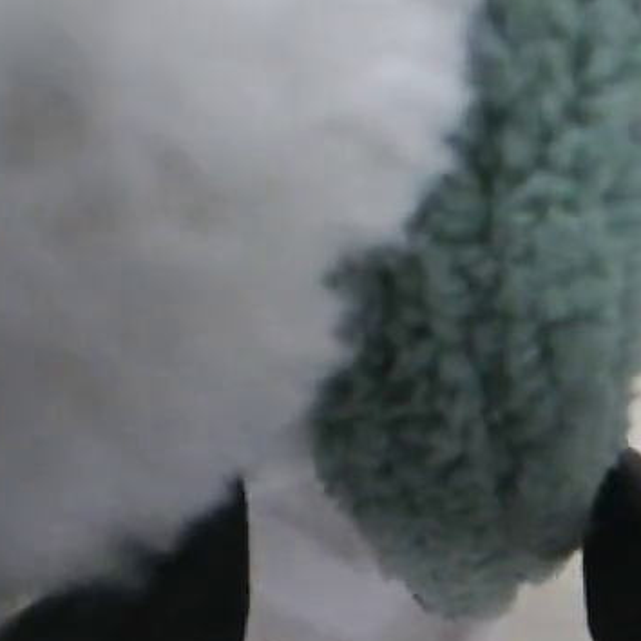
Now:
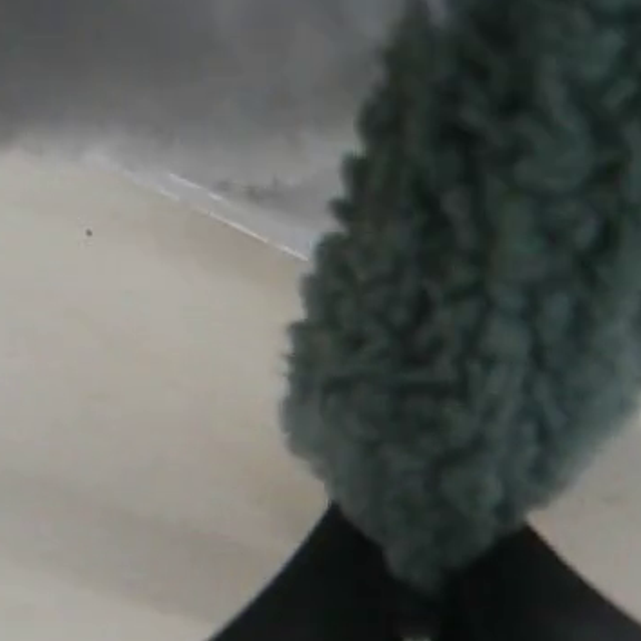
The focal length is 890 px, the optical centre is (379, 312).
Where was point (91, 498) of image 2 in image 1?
out of view
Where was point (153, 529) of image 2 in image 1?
out of view
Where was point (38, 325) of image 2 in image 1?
out of view
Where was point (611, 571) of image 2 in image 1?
out of view
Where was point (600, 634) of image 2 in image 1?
on the gripper
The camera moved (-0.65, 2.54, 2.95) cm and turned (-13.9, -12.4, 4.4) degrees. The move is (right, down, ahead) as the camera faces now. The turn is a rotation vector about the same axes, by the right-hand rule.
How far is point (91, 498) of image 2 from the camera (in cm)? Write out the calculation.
Same point in image 1: out of view, so can't triangulate
Estimated depth ≈ 19.7 cm
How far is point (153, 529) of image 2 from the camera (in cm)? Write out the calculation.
Same point in image 1: out of view, so can't triangulate
Estimated depth ≈ 19.8 cm
